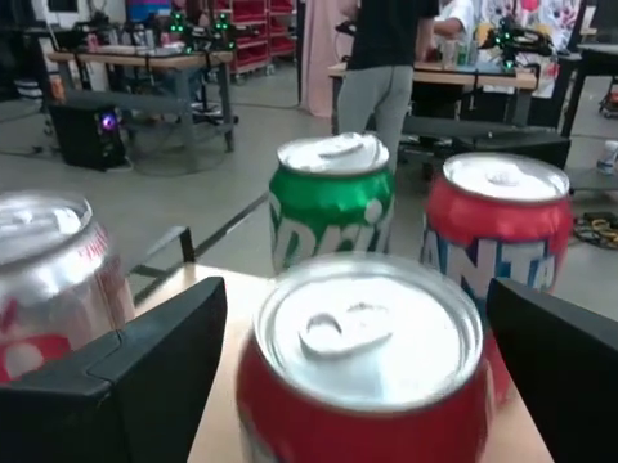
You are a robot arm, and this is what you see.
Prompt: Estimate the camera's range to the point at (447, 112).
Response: 2709 mm

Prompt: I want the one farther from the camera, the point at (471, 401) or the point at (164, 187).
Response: The point at (164, 187)

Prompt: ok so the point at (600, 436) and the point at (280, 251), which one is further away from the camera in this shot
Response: The point at (280, 251)

